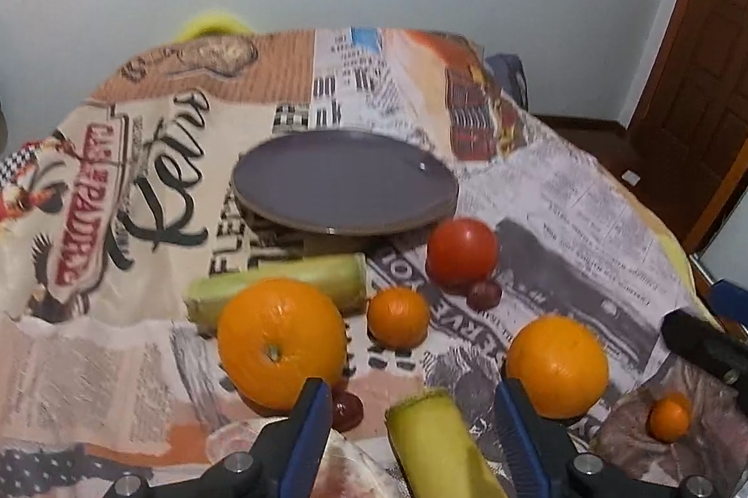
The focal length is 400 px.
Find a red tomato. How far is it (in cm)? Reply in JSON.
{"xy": [461, 246], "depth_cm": 25.9}
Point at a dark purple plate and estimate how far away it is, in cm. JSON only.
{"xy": [343, 182], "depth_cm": 33.9}
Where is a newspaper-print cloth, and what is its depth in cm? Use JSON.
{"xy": [105, 390], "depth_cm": 17.6}
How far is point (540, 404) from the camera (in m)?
0.203
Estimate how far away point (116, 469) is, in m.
0.144
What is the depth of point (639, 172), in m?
1.768
